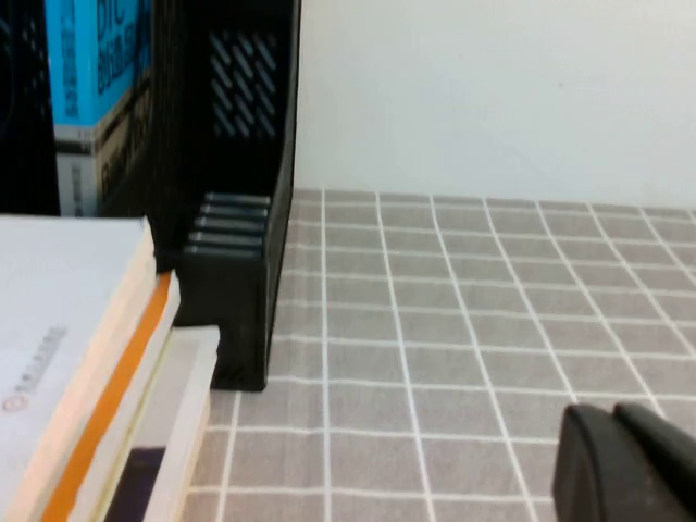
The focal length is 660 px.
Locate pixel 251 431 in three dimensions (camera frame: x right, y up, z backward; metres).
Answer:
(-0.049, -0.081, -0.344)

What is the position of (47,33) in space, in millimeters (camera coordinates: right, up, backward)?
(-147, 120, -327)

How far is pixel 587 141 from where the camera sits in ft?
1.948

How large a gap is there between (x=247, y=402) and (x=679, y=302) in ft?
1.081

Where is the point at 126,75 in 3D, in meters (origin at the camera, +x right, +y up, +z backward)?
(-0.132, 0.121, -0.401)

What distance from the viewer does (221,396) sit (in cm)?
36.4

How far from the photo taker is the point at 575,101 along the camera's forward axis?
1.890 ft

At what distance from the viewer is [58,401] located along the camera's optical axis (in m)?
0.205

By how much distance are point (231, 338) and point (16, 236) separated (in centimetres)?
11.2

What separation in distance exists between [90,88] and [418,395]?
24.2 cm

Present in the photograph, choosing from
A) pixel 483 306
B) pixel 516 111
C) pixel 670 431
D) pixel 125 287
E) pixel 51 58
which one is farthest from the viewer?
pixel 516 111

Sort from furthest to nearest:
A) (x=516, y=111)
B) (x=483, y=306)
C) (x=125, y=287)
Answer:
(x=516, y=111) → (x=483, y=306) → (x=125, y=287)

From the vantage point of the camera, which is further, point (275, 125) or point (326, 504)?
point (275, 125)

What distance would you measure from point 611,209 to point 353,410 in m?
0.375

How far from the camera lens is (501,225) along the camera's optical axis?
56.9cm

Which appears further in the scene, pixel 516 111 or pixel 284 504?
pixel 516 111

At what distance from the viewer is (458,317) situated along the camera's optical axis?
0.450 metres

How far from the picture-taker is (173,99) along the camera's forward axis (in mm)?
460

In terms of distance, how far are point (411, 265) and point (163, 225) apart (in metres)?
0.184

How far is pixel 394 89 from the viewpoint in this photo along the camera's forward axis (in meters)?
0.558

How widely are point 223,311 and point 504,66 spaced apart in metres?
0.351

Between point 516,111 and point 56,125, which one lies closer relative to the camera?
point 56,125

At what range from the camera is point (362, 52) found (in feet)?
1.773
